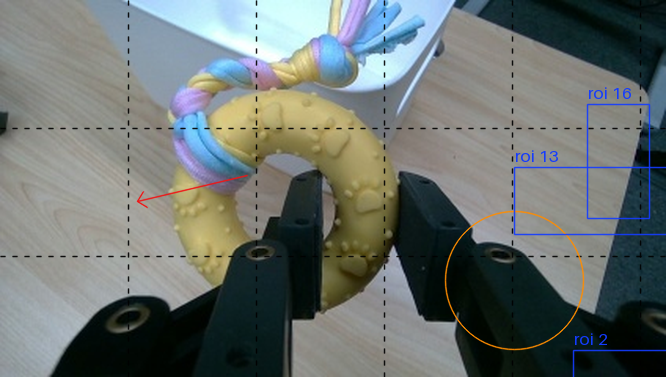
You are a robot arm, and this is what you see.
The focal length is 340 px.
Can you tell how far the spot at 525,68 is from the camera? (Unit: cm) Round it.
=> 39 cm
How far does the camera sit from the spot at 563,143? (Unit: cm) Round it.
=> 35 cm
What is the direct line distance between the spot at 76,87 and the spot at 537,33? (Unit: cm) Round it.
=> 148 cm
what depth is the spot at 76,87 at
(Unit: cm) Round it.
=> 36 cm
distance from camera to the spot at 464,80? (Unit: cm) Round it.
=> 38 cm
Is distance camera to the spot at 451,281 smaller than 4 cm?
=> No
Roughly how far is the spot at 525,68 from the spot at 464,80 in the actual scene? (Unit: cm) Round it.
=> 8 cm
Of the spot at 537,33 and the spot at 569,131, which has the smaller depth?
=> The spot at 569,131
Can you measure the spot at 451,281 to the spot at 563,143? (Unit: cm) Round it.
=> 35 cm
